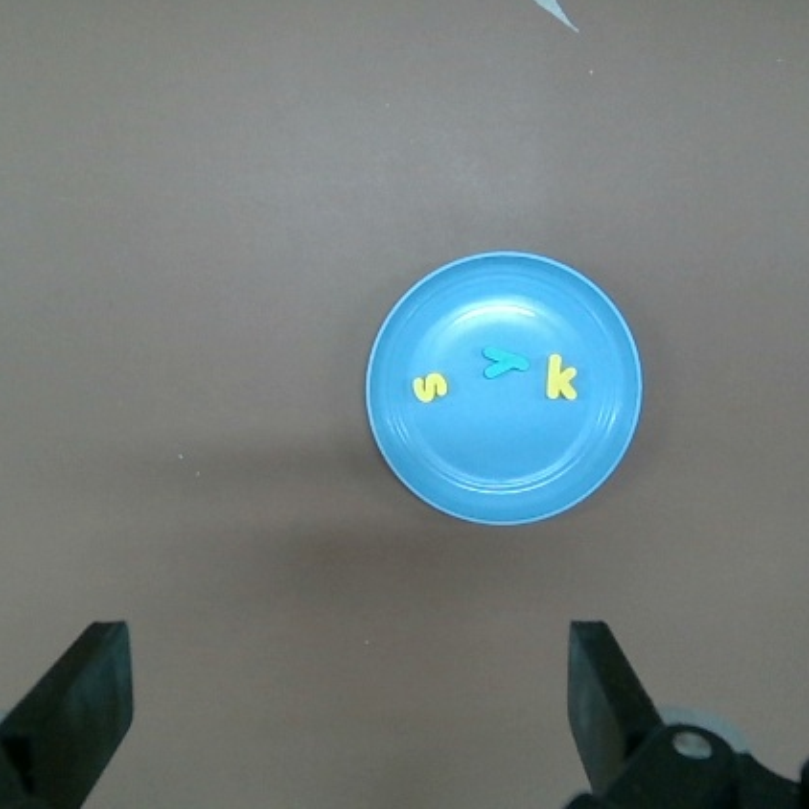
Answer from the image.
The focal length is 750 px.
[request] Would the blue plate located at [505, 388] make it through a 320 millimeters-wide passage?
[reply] yes
